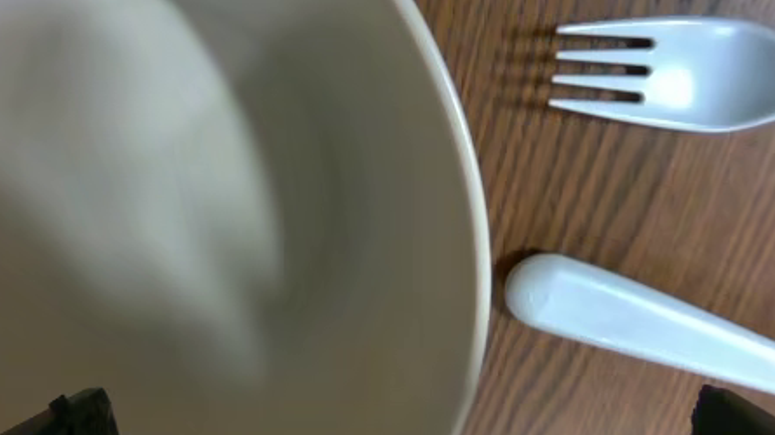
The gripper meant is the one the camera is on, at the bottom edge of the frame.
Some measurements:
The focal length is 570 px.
I want to touch the pale fork seen at (734, 79). How should I move, in my own frame?
Options: left by 7.7 cm, up by 4.6 cm, forward by 5.7 cm | right by 7.7 cm, down by 4.6 cm, forward by 5.7 cm | right by 7.7 cm, up by 4.6 cm, forward by 5.7 cm | left by 7.7 cm, down by 4.6 cm, forward by 5.7 cm
=> right by 7.7 cm, up by 4.6 cm, forward by 5.7 cm
